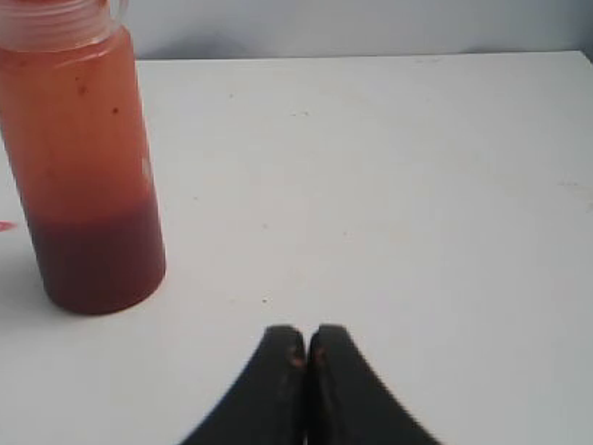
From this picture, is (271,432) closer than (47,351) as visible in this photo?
Yes

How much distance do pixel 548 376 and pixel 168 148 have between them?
330mm

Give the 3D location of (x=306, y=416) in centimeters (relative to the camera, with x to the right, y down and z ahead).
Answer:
(0.1, 2.8, 10.2)

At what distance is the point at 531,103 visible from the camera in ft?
2.020

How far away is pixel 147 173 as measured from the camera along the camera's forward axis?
386mm

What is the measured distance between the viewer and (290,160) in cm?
54.0

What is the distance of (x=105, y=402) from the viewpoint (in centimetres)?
34.6

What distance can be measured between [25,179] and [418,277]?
0.733ft

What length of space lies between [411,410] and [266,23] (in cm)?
46.6

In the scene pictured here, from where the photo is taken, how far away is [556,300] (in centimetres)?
40.4

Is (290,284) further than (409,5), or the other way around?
(409,5)

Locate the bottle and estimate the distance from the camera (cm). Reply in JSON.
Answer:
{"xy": [80, 129], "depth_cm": 33.6}

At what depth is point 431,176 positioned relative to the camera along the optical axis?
517 millimetres

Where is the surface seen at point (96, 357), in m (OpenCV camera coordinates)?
(-0.103, 0.070, 0.371)

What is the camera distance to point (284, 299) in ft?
1.334

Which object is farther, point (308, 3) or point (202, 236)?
point (308, 3)

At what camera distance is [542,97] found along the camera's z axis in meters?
0.626

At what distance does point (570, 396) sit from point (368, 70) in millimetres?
413
